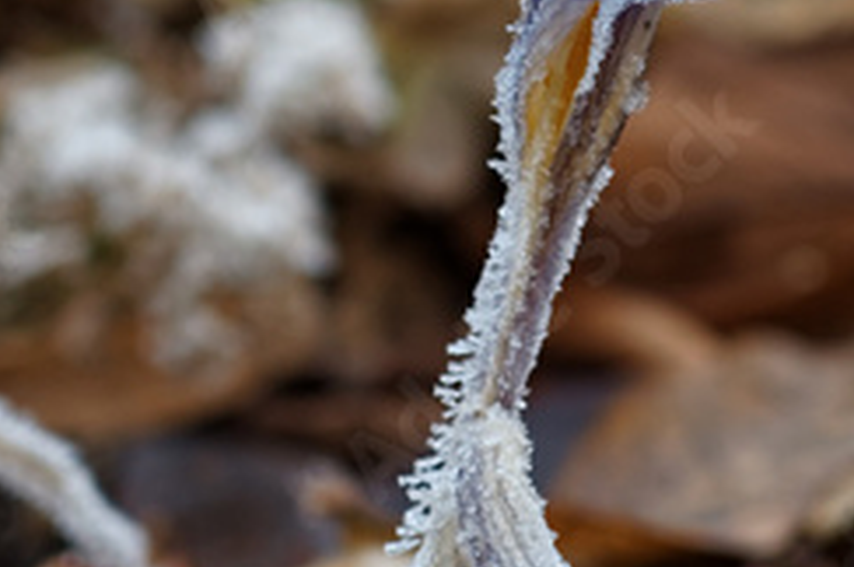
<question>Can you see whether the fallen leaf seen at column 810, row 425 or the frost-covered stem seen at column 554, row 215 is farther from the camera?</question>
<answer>That would be the fallen leaf.</answer>
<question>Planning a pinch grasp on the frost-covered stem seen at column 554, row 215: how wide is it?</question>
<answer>Just about 0.6 cm.</answer>
